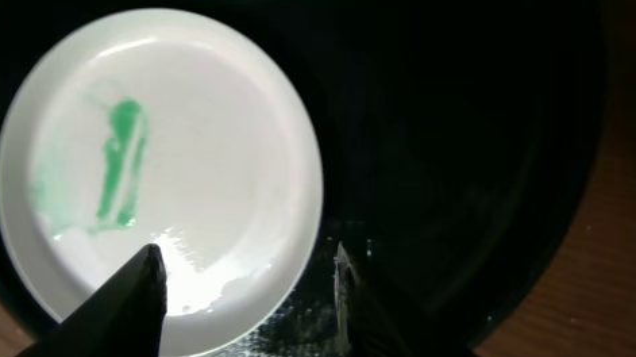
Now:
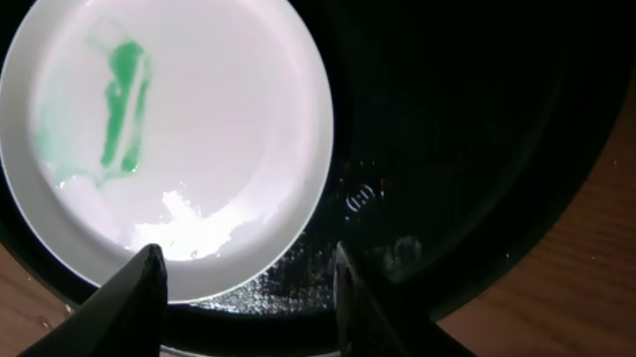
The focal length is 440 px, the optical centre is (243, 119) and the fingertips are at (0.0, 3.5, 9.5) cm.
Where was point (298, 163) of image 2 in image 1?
[289, 220]
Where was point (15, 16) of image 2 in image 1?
[20, 73]
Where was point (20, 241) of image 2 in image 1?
[12, 291]
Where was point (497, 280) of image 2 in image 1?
[484, 340]
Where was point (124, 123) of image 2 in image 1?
[121, 178]
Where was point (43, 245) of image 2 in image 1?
[35, 296]
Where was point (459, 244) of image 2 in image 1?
[445, 304]
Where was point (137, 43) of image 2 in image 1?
[135, 102]
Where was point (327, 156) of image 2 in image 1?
[317, 216]
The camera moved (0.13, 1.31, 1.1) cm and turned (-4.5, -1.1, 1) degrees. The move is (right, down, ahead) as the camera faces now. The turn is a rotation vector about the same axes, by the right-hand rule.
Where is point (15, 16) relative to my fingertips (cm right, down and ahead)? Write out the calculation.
In image 1: (20, 73)
Lens distortion: small
Without the rotation = (20, 73) rotated by (4.5, 1.1, -1) degrees = (27, 42)
Shift in y = 42 − 16 = 26 px
Pixels from centre = 42 − 119 = -77 px
Depth = (focal length × move down − pixels from centre × move ahead) / shift = (440 × 1.31 − (-77) × 1.1) / 26 = (576.4 − (-84.7)) / 26 = 661.1 / 26 = 25.4 cm
Right of the camera = (x − centre x) × depth / focal length = (15 − 243) × 25.4 / 440 = -13.2 cm
Down from the camera = (y − centre y) × depth / focal length = (16 − 119) × 25.4 / 440 = -5.9 cm
From the fingertips = (right, down, depth) − fingertips = (-13.2, -5.9, 25.4) − (0.0, 3.5, 9.5) = (-13.2, -9.4, 15.9) cm
Would closing now pinch that exact spot? no
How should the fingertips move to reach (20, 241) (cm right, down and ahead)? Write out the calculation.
In image 1: (12, 291)
Lens distortion: small, but the shift is too small to rely on once the turn is undone
Estimated depth ≈ 25.3 cm
Right of the camera = (x − centre x) × depth / focal length = (20 − 243) × 25.3 / 440 = -12.8 cm
Down from the camera = (y − centre y) × depth / focal length = (241 − 119) × 25.3 / 440 = 7.0 cm
From the fingertips = (right, down, depth) − fingertips = (-12.8, 7.0, 25.3) − (0.0, 3.5, 9.5) = (-12.8, 3.5, 15.8) cm
Would closing now pinch that exact spot? no
